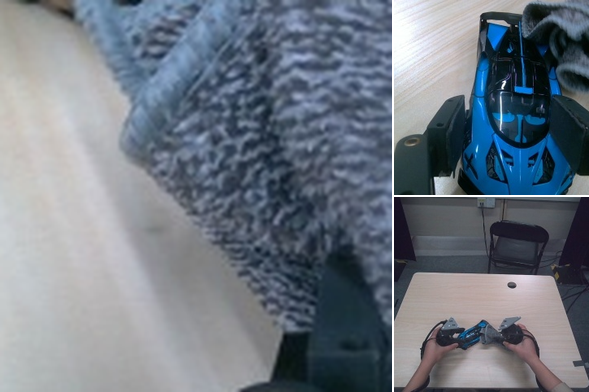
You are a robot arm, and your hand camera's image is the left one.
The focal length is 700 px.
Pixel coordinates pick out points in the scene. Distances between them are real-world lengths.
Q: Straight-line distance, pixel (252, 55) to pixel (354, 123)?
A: 15mm
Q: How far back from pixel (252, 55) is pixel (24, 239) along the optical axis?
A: 71mm
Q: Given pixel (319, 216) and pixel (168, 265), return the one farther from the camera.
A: Pixel (168, 265)
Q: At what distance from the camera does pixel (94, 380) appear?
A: 138mm
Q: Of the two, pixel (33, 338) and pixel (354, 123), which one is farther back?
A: Pixel (33, 338)
